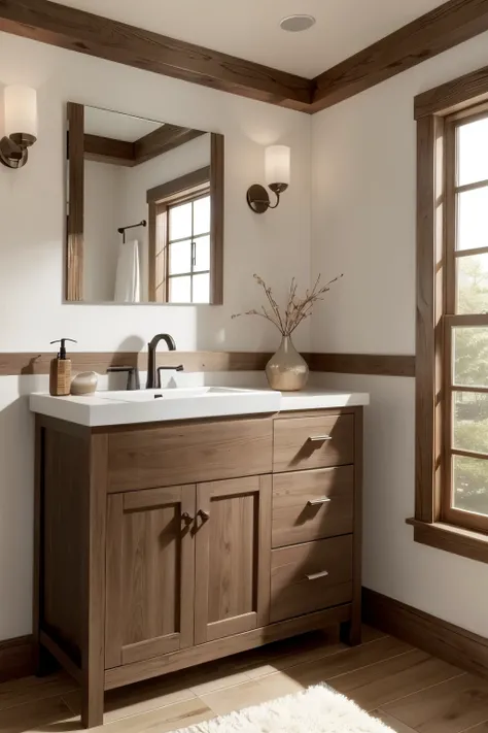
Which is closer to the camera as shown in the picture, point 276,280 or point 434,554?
point 434,554

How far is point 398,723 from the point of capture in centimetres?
210

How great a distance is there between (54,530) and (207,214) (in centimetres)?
143

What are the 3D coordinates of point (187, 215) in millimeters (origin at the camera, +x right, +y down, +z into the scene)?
(-235, -628, 2830)

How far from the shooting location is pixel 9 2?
2.31 m

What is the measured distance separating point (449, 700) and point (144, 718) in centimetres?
100

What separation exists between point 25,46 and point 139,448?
1520 millimetres

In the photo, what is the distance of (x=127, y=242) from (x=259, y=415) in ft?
2.89

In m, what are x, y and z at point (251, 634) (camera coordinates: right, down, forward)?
(0.03, 0.94, 2.38)

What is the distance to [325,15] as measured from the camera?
2521 millimetres

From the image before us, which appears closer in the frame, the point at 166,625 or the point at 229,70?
the point at 166,625

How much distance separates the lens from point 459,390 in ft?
8.37

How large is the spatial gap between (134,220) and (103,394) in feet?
2.35

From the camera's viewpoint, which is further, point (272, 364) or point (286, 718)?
point (272, 364)

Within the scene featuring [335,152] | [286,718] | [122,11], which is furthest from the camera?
[335,152]

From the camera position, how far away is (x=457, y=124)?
8.48 ft

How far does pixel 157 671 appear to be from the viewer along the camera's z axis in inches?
85.8

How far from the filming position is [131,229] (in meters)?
2.68

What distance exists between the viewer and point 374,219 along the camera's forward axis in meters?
2.89

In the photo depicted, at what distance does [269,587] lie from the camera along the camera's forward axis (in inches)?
95.3

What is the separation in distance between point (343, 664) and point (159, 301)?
1553 millimetres

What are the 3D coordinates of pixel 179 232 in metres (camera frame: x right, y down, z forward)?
(-0.27, -0.55, 2.80)

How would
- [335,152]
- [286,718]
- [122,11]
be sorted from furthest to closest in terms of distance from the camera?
[335,152]
[122,11]
[286,718]
